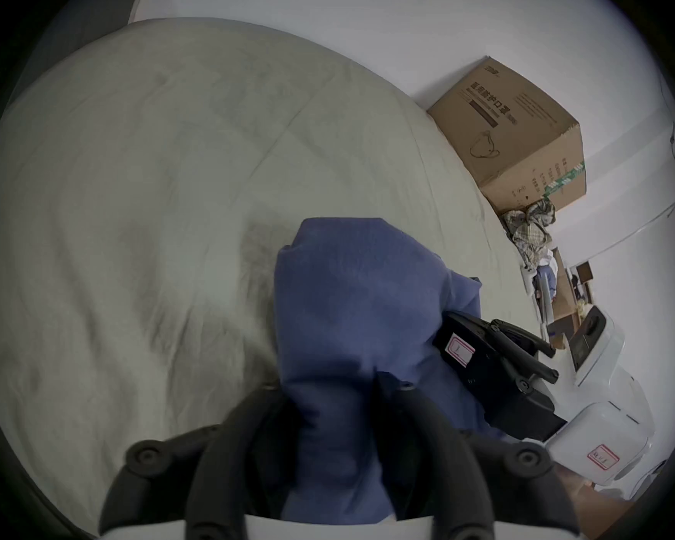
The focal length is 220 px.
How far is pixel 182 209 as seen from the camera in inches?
4.21

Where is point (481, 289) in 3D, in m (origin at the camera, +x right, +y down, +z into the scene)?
(0.221, 0.027, 0.286)

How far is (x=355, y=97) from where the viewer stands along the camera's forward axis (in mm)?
338

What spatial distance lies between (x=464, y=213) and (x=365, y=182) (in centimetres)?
26.9

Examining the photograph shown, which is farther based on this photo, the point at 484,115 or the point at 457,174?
the point at 484,115

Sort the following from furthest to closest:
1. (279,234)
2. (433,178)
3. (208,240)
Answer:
(433,178) > (279,234) > (208,240)

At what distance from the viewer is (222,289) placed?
0.105m

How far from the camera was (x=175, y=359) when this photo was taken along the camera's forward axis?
7.9cm

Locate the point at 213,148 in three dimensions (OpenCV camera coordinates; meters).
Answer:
(-0.095, -0.094, 0.134)

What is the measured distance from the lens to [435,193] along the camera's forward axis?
0.317 meters

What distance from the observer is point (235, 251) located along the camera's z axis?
11.7 cm

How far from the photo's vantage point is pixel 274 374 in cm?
10.3

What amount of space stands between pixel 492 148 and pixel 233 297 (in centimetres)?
92.8

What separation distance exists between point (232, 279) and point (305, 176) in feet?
0.352

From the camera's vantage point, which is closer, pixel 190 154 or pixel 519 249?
pixel 190 154

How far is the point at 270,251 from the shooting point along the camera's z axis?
129mm

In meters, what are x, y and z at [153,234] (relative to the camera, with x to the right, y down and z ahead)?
(-0.102, -0.021, 0.092)

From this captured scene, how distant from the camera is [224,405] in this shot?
8.3cm

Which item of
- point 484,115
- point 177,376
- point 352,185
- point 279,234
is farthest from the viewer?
point 484,115

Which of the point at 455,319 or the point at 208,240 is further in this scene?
the point at 455,319

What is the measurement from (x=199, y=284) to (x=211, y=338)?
2.9cm

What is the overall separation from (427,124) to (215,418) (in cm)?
88.1

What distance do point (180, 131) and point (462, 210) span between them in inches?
17.54
